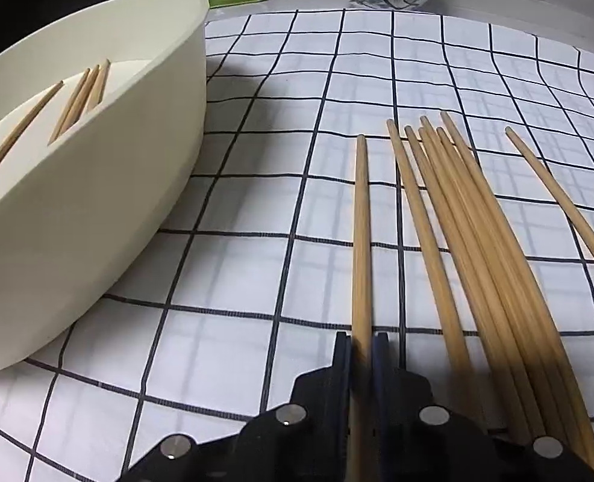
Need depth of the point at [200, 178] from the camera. Around 19.3 cm
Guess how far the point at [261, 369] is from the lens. Around 12.5 cm
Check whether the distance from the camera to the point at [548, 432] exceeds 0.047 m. Yep
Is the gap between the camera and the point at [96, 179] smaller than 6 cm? Nope
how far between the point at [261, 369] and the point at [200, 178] Around 11.1 cm
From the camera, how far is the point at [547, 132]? Around 20.5 cm
